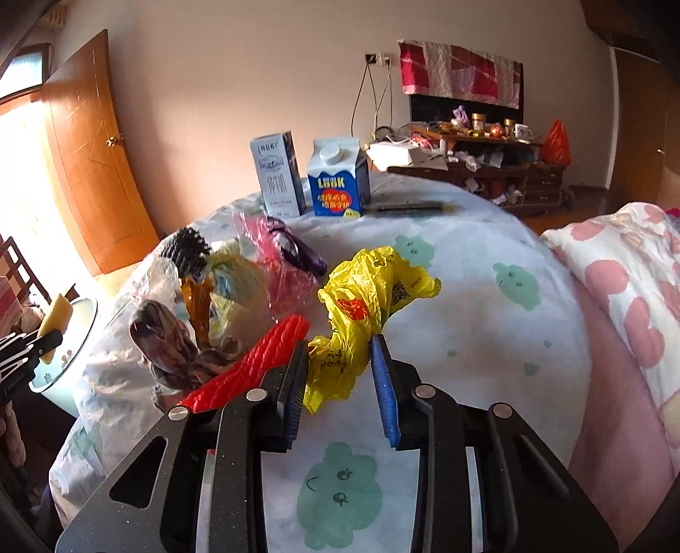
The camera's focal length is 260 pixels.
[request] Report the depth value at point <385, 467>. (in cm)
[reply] Depth: 11.6 centimeters.
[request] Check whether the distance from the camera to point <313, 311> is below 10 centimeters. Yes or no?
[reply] no
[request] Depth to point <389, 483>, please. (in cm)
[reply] 10.7 centimeters from the camera.
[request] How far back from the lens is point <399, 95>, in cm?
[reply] Roughly 134.8 centimeters from the viewpoint.
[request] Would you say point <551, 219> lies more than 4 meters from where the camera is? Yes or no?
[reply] no
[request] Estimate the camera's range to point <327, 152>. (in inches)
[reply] Approximately 12.8 inches.
